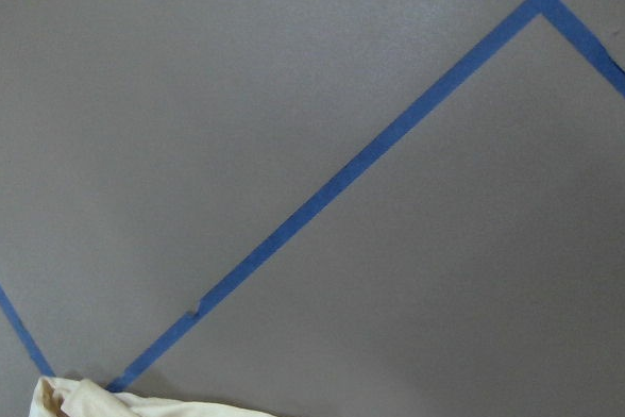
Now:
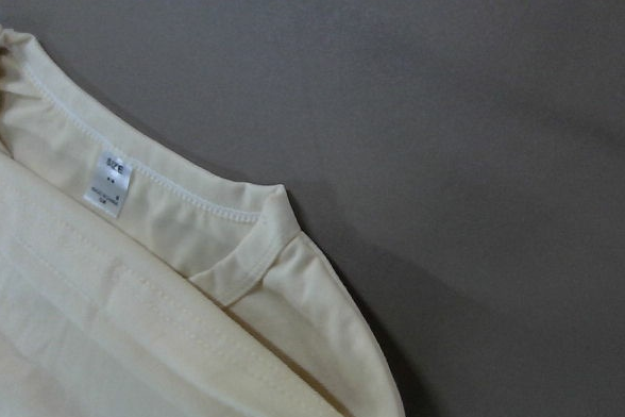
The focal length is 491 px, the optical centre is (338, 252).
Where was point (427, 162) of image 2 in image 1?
out of view
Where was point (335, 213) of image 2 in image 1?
out of view
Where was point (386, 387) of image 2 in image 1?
out of view
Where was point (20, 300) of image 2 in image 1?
out of view
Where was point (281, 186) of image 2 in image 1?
out of view
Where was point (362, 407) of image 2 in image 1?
out of view
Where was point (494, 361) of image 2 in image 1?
out of view
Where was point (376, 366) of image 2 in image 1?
out of view
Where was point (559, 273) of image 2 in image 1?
out of view
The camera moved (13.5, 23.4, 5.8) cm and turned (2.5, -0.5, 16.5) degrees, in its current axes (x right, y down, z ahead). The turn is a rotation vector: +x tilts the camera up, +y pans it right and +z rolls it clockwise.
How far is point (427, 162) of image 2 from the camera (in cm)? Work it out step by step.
Same point in image 1: out of view, so can't triangulate
Depth ≈ 19.3 cm
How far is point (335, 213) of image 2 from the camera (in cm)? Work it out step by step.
Same point in image 1: out of view, so can't triangulate
Depth ≈ 20.7 cm
